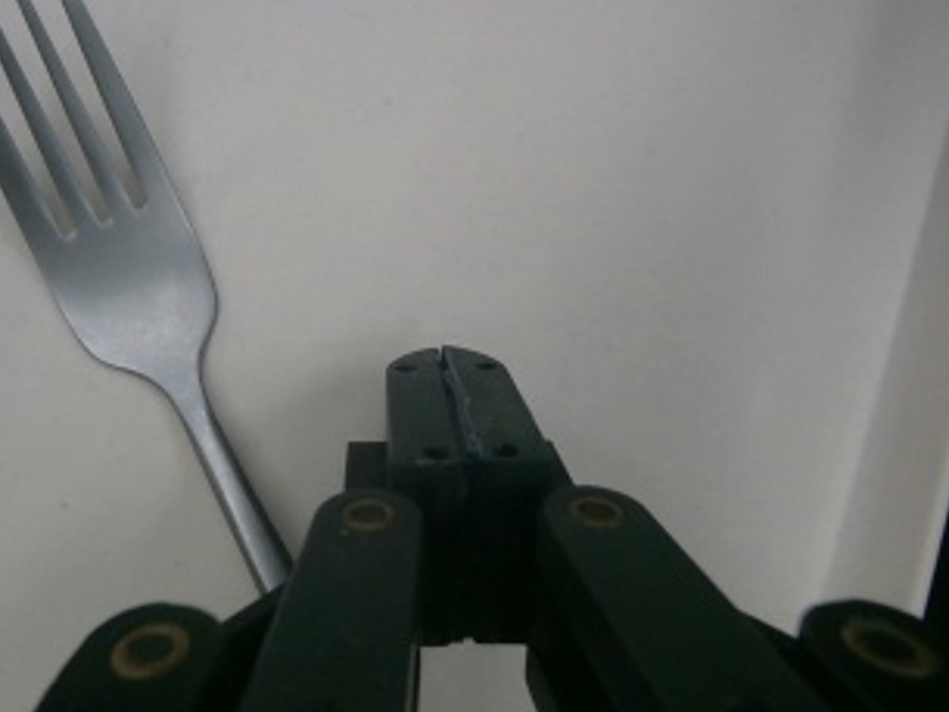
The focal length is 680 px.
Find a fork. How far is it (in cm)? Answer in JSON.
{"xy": [122, 278], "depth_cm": 10.8}
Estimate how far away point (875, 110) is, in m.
0.154
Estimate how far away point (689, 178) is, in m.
0.139
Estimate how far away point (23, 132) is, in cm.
11.0
